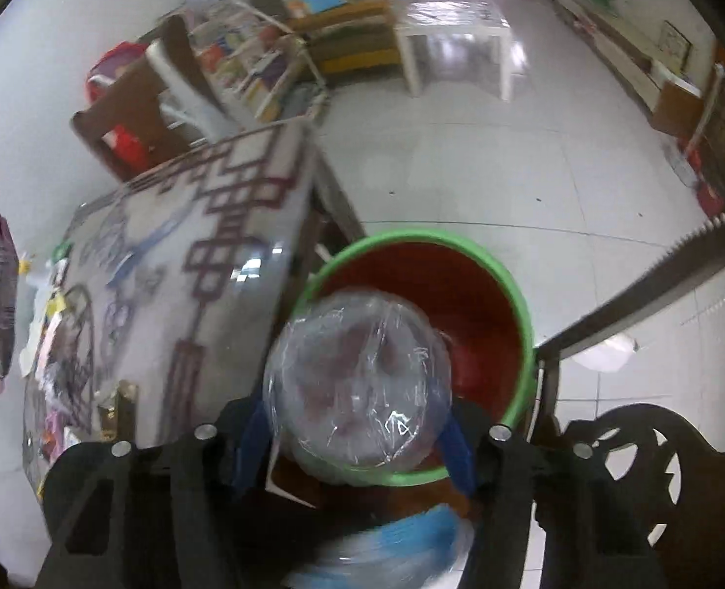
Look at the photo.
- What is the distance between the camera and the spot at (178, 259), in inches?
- It's roughly 11.2 inches from the lens.
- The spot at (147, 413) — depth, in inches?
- 8.9 inches, roughly.
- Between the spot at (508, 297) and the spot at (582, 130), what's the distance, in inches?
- About 57.9 inches, straight-line.
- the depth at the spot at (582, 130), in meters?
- About 1.023 meters.
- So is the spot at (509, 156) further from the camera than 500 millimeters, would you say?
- Yes
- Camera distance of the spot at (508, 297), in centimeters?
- 25.9 centimeters.
